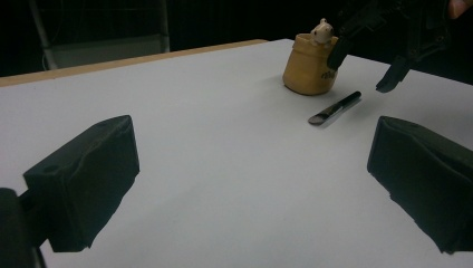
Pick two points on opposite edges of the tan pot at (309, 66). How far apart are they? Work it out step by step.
Physical span ≈ 10.2 cm
Opposite edges: (303, 94), (327, 23)
Apparent span = sqrt((327 - 303)^2 + (94 - 23)^2) = 75 px
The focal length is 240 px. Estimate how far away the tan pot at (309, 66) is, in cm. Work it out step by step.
Distance from the camera = focal length * physical span / apparent span = 240 * 10.2 / 75 = 32.6 cm
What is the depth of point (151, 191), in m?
0.19
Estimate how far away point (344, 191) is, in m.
0.21
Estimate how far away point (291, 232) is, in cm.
16.8
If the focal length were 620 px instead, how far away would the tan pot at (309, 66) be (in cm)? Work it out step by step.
Distance from the camera = focal length * physical span / apparent span = 620 * 10.2 / 75 = 84.3 cm
